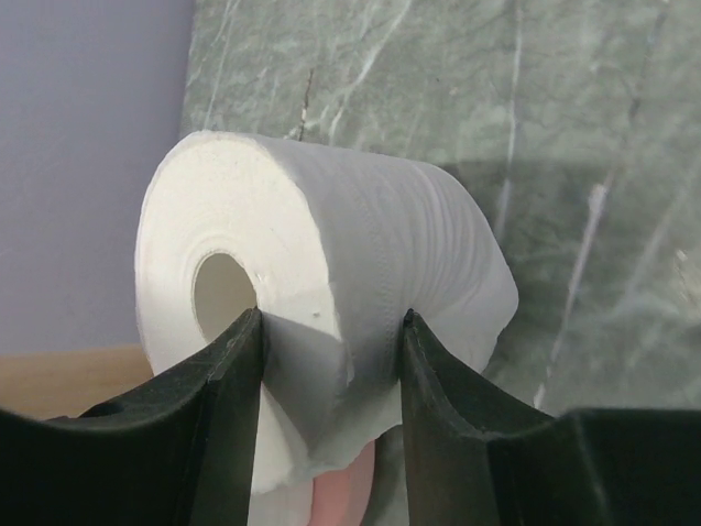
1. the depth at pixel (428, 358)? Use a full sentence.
The range from the camera to pixel (428, 358) is 10.4 centimetres.
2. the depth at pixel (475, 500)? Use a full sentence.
The range from the camera to pixel (475, 500) is 5.9 centimetres.
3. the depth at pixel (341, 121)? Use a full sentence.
The range from the camera to pixel (341, 121) is 30.1 centimetres.
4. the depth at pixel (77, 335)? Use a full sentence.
The range from the camera to pixel (77, 335) is 62.3 centimetres.
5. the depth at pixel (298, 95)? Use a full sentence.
The range from the camera to pixel (298, 95) is 34.4 centimetres.
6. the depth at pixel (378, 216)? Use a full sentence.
The range from the camera to pixel (378, 216) is 13.6 centimetres.
